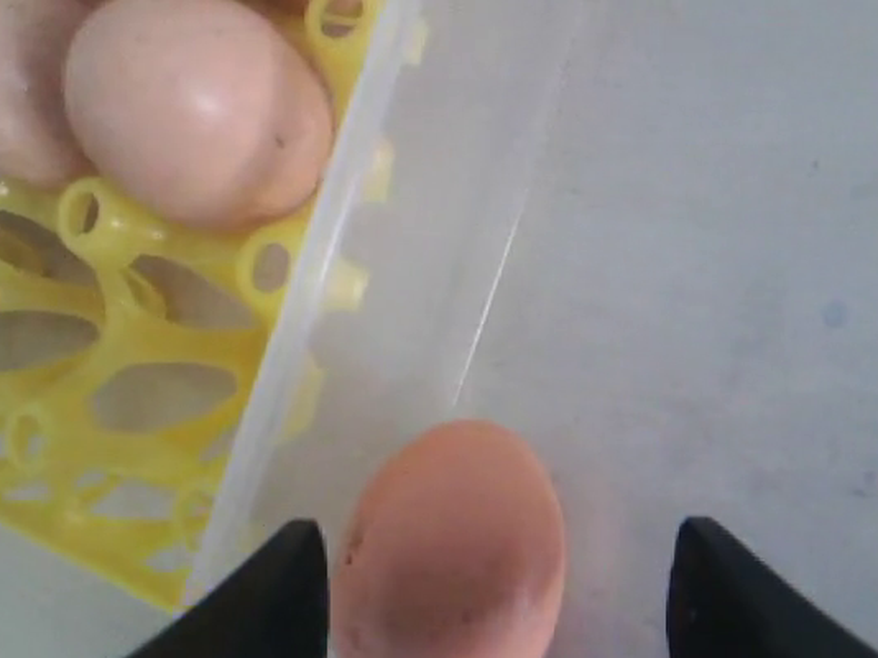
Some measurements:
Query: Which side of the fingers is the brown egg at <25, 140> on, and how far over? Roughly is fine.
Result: My estimate is 9 cm left.
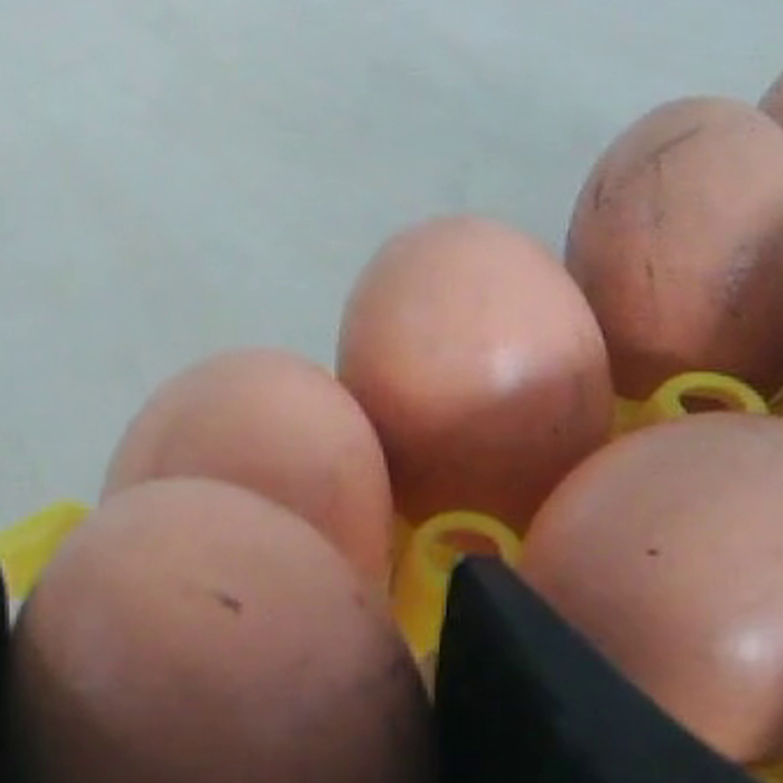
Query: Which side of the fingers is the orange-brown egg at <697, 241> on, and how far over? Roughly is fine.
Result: My estimate is 8 cm right.
